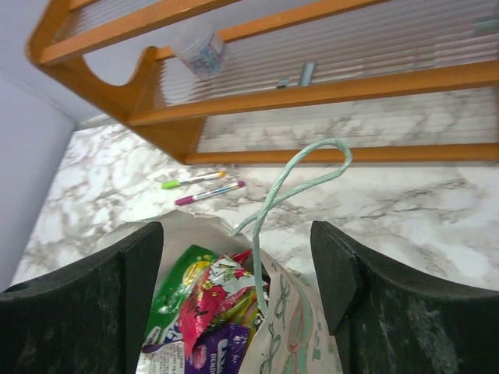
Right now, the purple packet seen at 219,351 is 17 centimeters from the gripper tips.
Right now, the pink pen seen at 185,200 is 42 centimeters from the gripper tips.
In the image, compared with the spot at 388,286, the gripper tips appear higher.
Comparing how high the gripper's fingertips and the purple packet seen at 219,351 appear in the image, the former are higher.
